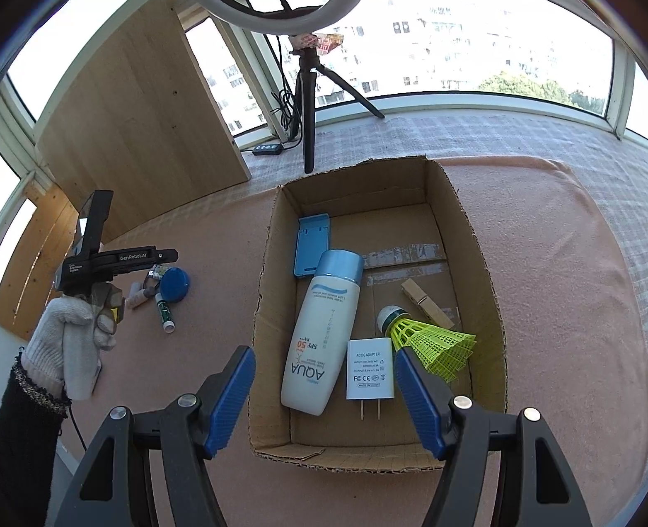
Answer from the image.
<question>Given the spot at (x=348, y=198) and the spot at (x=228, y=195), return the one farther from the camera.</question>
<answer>The spot at (x=228, y=195).</answer>
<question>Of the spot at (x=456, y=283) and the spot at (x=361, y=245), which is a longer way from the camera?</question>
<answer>The spot at (x=361, y=245).</answer>
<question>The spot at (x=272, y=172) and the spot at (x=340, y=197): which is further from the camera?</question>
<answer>The spot at (x=272, y=172).</answer>
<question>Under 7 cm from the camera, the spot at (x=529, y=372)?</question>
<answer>No.</answer>
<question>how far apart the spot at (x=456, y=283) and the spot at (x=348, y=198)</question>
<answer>Around 14.7 cm.</answer>
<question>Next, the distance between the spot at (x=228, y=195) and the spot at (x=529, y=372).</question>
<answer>Around 48.1 cm.</answer>
